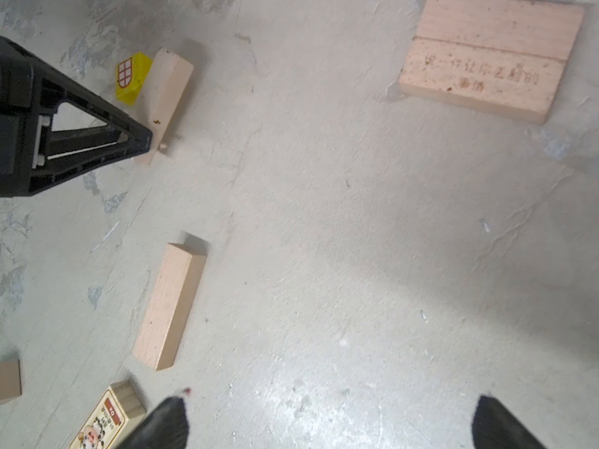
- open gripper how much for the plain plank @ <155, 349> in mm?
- 28 mm.
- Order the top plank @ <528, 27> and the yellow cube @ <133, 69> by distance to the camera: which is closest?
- The top plank.
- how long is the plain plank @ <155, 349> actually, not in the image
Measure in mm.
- 76 mm.
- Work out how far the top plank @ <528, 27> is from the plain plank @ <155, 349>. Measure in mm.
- 277 mm.
